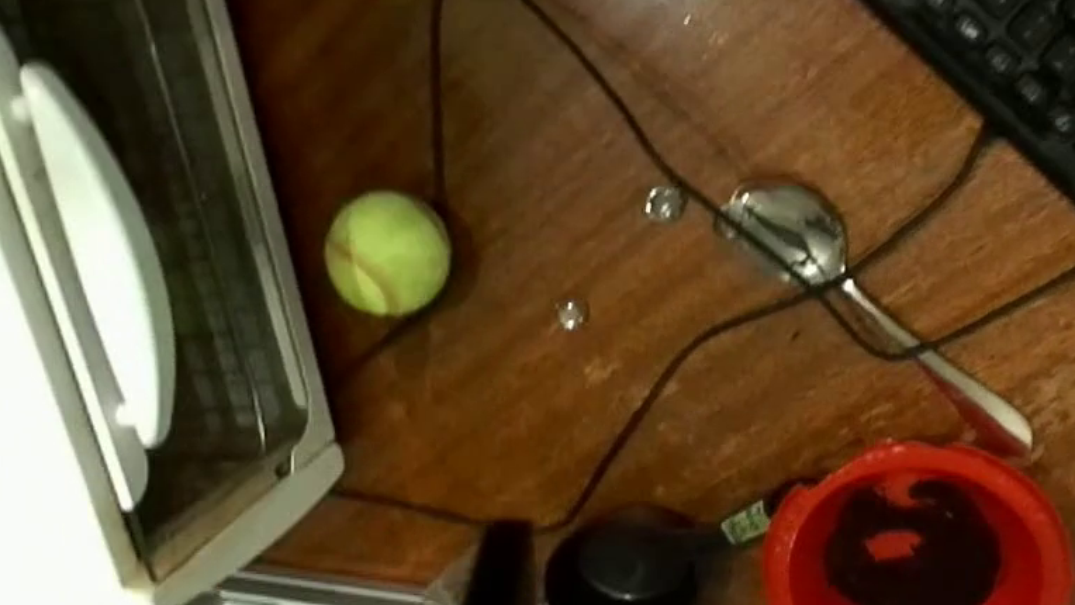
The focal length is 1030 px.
**Question:** For an arm entering from the right edge of the camera's view, which of the tennis ball at (390, 253) or the spoon at (808, 220) is first in line? Return JSON.
**Answer:** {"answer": "the spoon"}

**Question:** To centre the spoon at (808, 220) in the photo, should the camera be panned left or right? Return JSON.
**Answer:** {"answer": "right"}

**Question:** Turning the camera which way, left or right, would succeed in moving the red bowl at (1034, 577) toward the centre of the frame? Return JSON.
**Answer:** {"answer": "right"}

**Question:** Supposing the image were spun a quarter turn four times, would the tennis ball at (390, 253) lie to the left or right of the black cup at (628, 571)? Return JSON.
**Answer:** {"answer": "left"}

